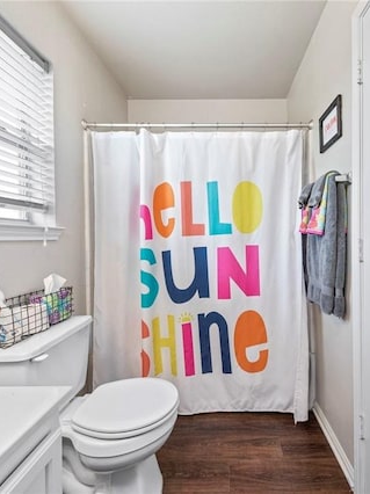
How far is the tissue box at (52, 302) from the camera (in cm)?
122.6
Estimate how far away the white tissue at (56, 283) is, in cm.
129.2
